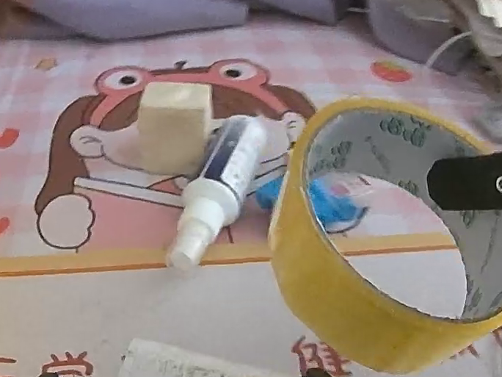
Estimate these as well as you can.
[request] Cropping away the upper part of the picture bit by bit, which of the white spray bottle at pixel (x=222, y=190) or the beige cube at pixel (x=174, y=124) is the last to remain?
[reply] The white spray bottle.
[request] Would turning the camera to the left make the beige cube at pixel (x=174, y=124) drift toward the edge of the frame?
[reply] No.
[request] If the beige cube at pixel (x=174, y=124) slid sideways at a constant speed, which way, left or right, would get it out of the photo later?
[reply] Right.
